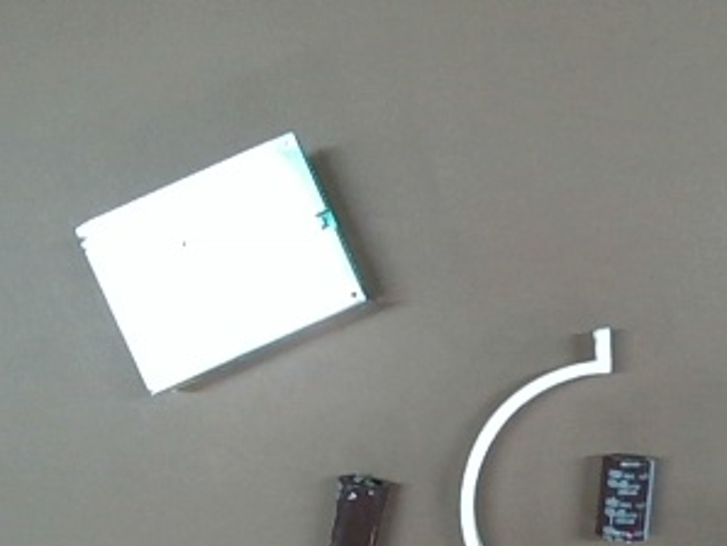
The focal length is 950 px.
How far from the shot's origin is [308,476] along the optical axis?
55.7cm

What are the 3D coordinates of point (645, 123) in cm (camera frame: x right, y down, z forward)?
(16.2, -8.6, 54.1)

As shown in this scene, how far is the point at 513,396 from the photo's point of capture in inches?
21.06

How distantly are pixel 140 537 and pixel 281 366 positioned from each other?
0.436ft

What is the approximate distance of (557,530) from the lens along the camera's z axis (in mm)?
534

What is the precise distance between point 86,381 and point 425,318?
0.664 ft

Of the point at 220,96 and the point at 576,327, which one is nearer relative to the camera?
the point at 576,327

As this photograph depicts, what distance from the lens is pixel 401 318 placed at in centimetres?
55.5

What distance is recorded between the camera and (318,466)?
1.826ft

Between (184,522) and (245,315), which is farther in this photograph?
(184,522)

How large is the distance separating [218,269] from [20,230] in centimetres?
13.4

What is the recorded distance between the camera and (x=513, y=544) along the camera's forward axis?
53.7 centimetres

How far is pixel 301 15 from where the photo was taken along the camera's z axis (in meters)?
0.574

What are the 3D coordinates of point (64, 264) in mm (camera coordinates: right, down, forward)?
(-171, -3, 585)

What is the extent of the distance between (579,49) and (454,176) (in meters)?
0.101

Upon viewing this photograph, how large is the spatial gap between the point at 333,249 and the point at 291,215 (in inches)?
1.12

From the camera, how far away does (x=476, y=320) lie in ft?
1.799

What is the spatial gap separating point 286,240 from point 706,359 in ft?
0.810

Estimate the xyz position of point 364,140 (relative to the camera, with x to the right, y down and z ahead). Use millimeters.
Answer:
(3, -75, 564)

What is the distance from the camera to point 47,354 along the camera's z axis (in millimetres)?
583
